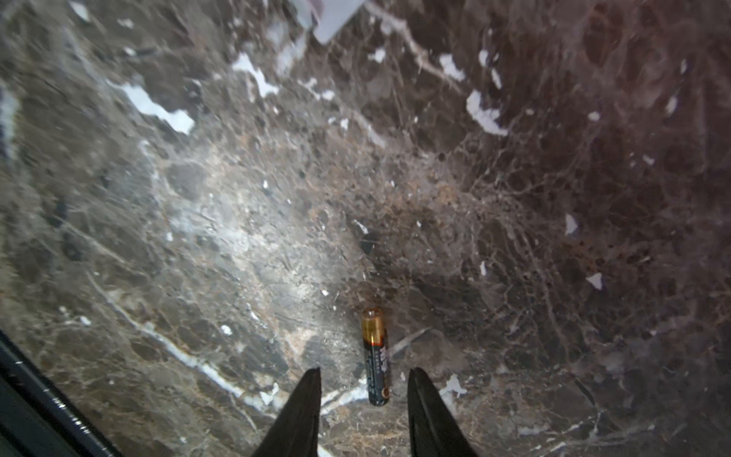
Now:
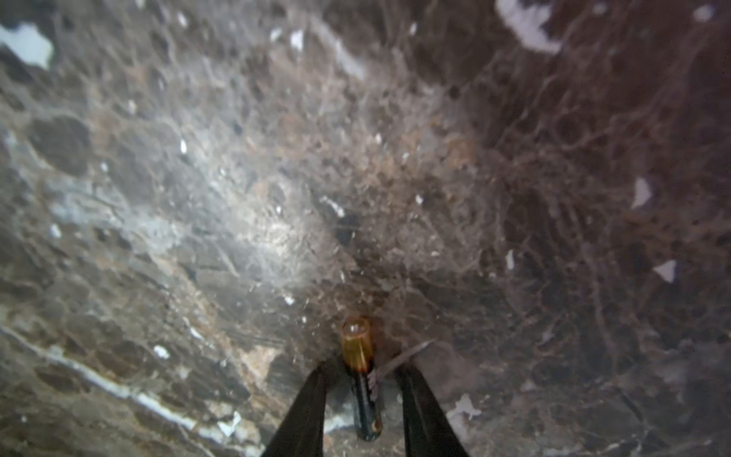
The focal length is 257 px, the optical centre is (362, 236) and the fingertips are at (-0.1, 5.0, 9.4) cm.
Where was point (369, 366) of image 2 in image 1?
[381, 343]
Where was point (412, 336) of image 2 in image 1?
[413, 324]
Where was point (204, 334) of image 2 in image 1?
[260, 316]
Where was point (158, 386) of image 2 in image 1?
[219, 358]
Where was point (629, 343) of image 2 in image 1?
[576, 336]
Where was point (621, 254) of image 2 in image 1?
[562, 267]
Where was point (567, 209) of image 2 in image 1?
[520, 233]
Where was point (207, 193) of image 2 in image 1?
[277, 215]
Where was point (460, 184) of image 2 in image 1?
[446, 215]
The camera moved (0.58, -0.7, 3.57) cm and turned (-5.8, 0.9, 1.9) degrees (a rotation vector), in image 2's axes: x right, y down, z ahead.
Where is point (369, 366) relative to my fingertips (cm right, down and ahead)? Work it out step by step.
Same point in image 1: (381, 343)
Lens distortion: small
Corrected for the turn = (381, 343) rotated by (5.8, -0.9, -1.9) degrees = (379, 313)
Parallax in y = 313 - 366 = -53 px
Pixels from centre = 313 - 236 = 77 px
Depth = (focal length × move down - pixels from centre × move ahead) / parallax = (257 × (-0.7) - 77 × 3.57) / (-53) = (-179.9 - 274.89) / (-53) = -454.79 / (-53) = 8.6 cm
Right of the camera ≈ 0.2 cm
Down from the camera ≈ 4.1 cm
Offset = (right, down, depth) - fingertips = (0.2, 4.1, 8.6) - (-0.1, 5.0, 9.4) = (0.3, -0.9, -0.8) cm
Would the fingertips close on that exact spot? maybe
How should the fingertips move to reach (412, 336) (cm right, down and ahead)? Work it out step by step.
Same point in image 1: (413, 324)
Lens distortion: small
Corrected for the turn = (413, 324) rotated by (5.8, -0.9, -1.9) degrees = (410, 294)
Parallax in y = 294 - 336 = -42 px
Pixels from centre = 294 - 236 = 58 px
Depth = (focal length × move down - pixels from centre × move ahead) / parallax = (257 × (-0.7) - 58 × 3.57) / (-42) = (-179.9 - 207.06) / (-42) = -386.96 / (-42) = 9.2 cm
Right of the camera ≈ 1.8 cm
Down from the camera ≈ 3.3 cm
Offset = (right, down, depth) - fingertips = (1.8, 3.3, 9.2) - (-0.1, 5.0, 9.4) = (1.9, -1.7, -0.2) cm
Would the fingertips close on that exact spot? maybe
